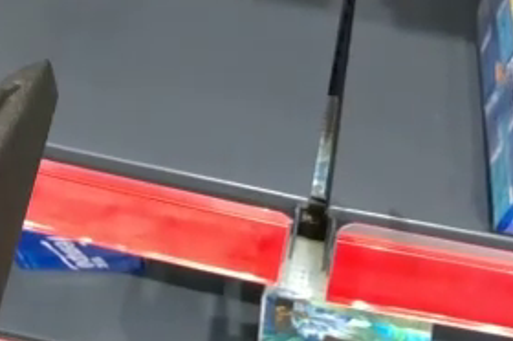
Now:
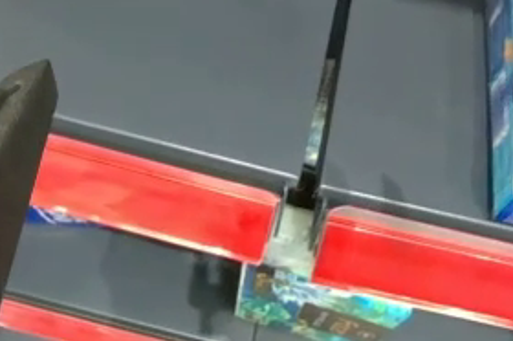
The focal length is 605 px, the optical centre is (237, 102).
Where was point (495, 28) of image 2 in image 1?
[486, 54]
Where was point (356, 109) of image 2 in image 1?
[360, 134]
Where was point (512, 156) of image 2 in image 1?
[507, 171]
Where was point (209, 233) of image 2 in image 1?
[228, 257]
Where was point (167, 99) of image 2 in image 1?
[183, 133]
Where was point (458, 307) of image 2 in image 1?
[470, 319]
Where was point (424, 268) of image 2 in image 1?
[432, 281]
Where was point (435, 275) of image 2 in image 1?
[443, 288]
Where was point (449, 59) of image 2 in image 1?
[445, 85]
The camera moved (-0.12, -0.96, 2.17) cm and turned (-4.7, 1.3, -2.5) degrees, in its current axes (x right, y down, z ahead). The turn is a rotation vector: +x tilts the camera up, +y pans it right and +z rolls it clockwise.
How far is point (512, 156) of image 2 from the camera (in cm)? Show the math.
In image 1: (507, 171)
Lens distortion: small
With the camera's turn undone = (507, 171) rotated by (4.7, -1.3, 2.5) degrees = (487, 132)
Shift in x = 487 − 512 = -25 px
Pixels from centre = 487 − 237 = 250 px
Depth = (focal length × move right − pixels from centre × move ahead) / shift = (605 × (-0.12) − 250 × 2.17) / (-25) = (-72.6 − 542.5) / (-25) = -615.1 / (-25) = 24.6 cm
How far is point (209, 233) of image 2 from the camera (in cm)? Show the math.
In image 1: (228, 257)
Lens distortion: small
With the camera's turn undone = (228, 257) rotated by (4.7, -1.3, 2.5) degrees = (209, 204)
Shift in y = 204 − 233 = -29 px
Pixels from centre = 204 − 102 = 102 px
Depth = (focal length × move down − pixels from centre × move ahead) / shift = (605 × (-0.96) − 102 × 2.17) / (-29) = (-580.8 − 221.34) / (-29) = -802.14 / (-29) = 27.7 cm
